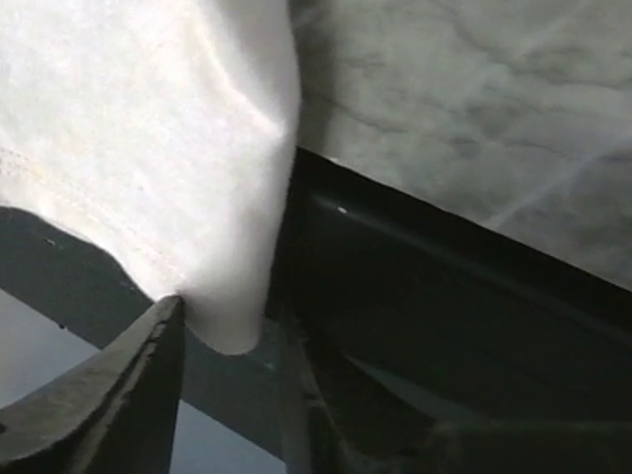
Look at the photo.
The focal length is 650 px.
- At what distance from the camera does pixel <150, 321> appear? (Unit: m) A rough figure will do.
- Along the camera's viewing axis, pixel <150, 321> is 0.12 m out.
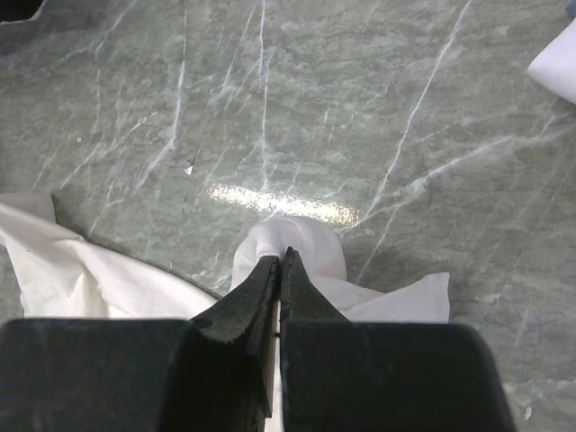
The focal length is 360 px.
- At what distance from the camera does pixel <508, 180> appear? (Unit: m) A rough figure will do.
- Along the camera's viewing axis, pixel <508, 180> is 0.27 m out.
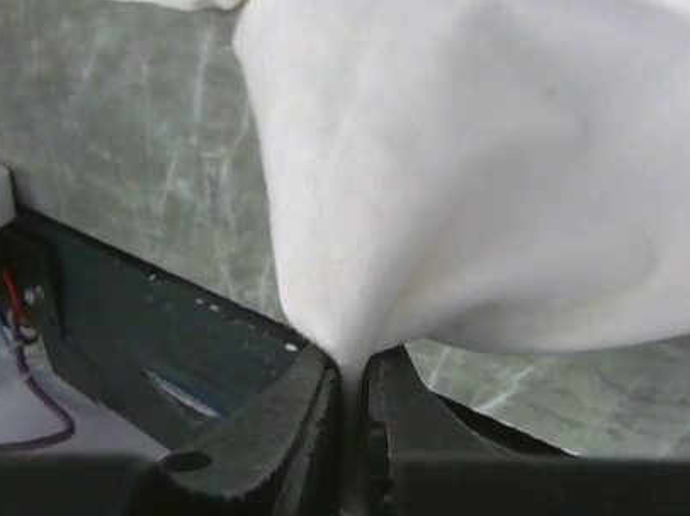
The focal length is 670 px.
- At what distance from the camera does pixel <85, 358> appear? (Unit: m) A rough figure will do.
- Along the camera's viewing axis, pixel <85, 358> is 0.45 m out.
